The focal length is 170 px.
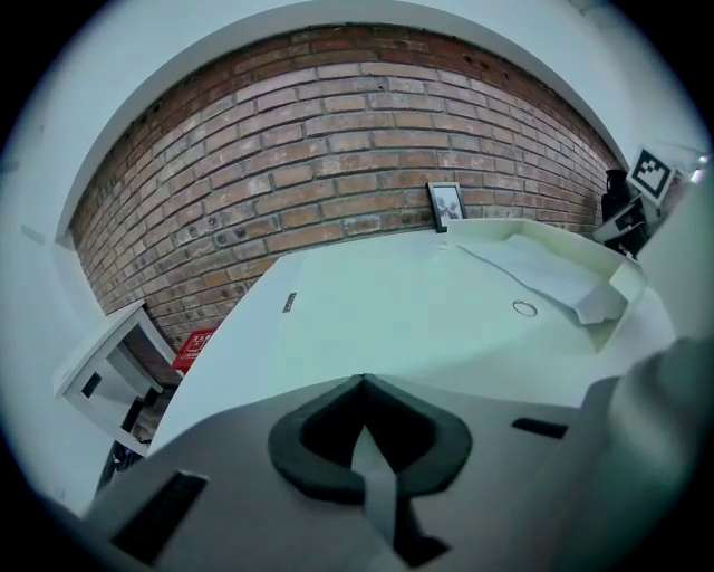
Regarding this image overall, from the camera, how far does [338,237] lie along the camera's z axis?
1.584 ft

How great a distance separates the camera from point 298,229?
0.457 metres

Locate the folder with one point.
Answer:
(544, 273)

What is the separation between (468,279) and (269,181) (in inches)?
20.33

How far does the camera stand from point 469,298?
0.170 meters

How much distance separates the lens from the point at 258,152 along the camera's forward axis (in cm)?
34.1

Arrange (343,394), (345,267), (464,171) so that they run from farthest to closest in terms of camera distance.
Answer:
(464,171) → (345,267) → (343,394)

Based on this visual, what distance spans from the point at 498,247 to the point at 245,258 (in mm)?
669

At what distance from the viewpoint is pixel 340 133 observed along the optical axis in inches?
13.81

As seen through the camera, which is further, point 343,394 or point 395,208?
point 395,208

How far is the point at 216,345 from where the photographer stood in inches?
6.72

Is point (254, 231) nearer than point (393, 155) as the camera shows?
No

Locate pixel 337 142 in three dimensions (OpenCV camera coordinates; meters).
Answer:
(-0.060, -0.386, 0.362)

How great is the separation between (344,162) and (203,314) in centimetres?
75.8

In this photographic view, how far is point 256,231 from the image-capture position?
441 mm

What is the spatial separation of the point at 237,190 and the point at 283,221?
171 millimetres

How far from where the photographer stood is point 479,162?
40.7 centimetres

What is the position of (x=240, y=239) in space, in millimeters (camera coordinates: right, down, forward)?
(-367, -149, 443)
